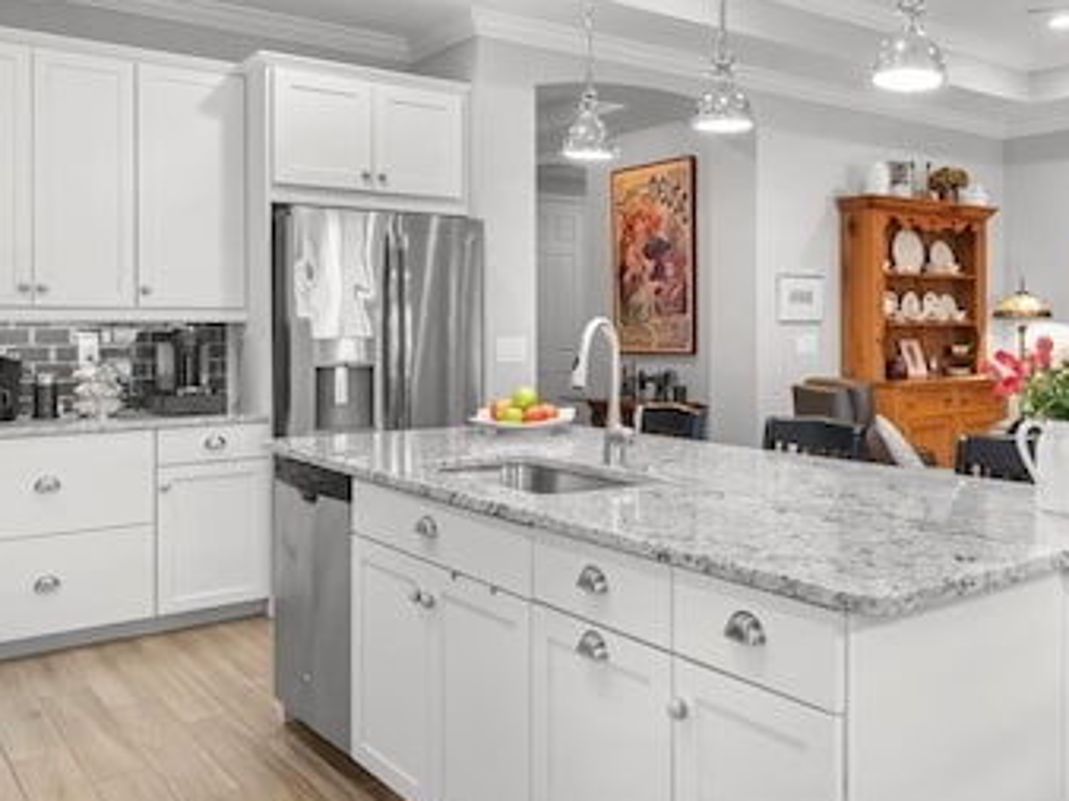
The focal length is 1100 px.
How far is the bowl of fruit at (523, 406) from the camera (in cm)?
369.0
